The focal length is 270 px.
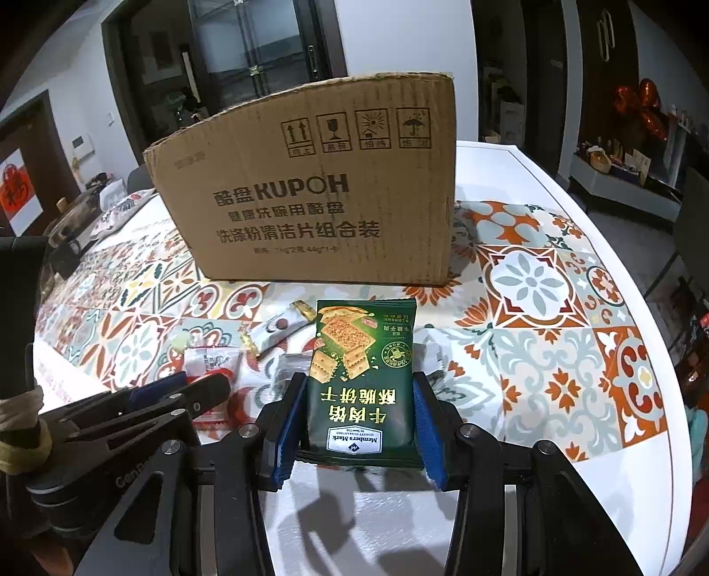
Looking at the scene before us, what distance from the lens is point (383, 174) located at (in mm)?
142

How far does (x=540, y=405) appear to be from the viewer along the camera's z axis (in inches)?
5.18

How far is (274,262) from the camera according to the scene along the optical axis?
215 mm

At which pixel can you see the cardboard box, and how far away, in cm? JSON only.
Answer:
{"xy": [310, 195], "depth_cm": 16.1}

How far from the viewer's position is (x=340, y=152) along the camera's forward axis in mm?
135

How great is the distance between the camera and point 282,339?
0.636ft

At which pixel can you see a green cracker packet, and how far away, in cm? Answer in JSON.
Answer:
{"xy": [366, 377], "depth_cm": 10.9}

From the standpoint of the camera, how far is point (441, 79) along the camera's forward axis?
0.309 feet

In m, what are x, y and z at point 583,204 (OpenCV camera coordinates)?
(1.829, -0.816, 1.544)

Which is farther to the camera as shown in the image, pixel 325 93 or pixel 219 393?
pixel 219 393

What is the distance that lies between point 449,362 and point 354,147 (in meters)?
0.139

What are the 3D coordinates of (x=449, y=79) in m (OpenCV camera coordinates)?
(0.044, -0.111, 0.094)

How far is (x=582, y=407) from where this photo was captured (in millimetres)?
121

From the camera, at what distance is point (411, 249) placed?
7.11 inches

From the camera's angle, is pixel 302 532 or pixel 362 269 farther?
pixel 362 269

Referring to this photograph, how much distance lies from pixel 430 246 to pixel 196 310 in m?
0.218

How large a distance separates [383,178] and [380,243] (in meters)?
0.048

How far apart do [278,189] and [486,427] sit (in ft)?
0.631

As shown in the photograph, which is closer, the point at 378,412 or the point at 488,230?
the point at 378,412
